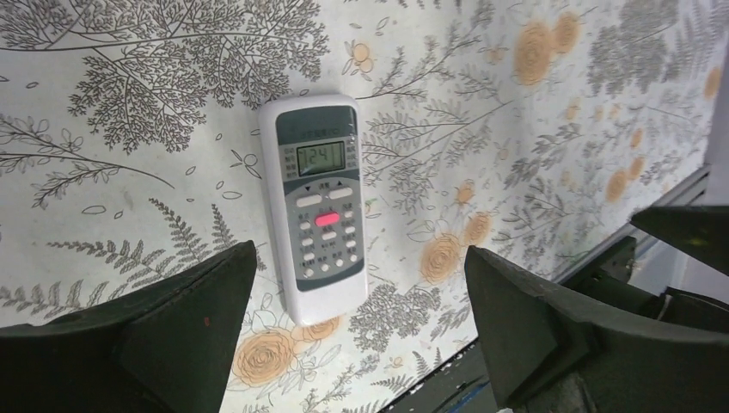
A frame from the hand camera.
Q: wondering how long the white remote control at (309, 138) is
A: 13.0 centimetres end to end.
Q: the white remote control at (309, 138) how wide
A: I'd estimate 5.2 centimetres.
